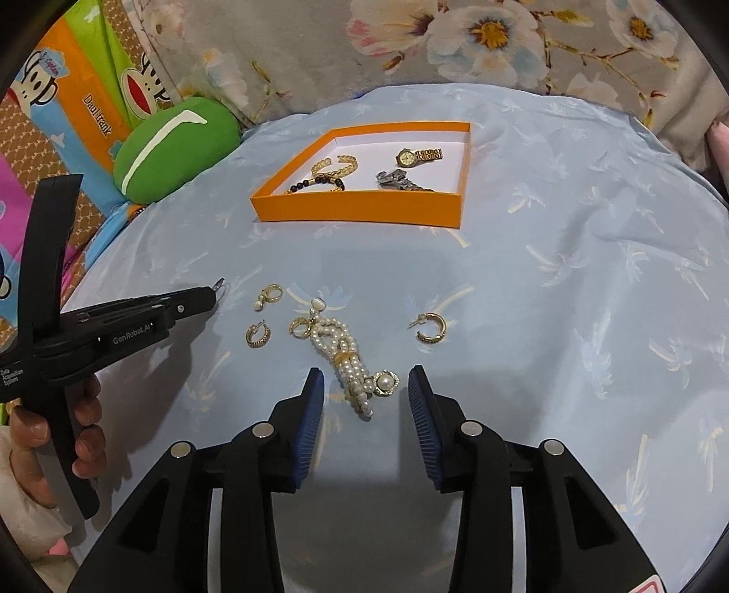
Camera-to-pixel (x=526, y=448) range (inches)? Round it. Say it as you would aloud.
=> three inches
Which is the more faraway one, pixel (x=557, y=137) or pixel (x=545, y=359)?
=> pixel (x=557, y=137)
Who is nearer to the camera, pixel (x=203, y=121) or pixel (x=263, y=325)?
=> pixel (x=263, y=325)
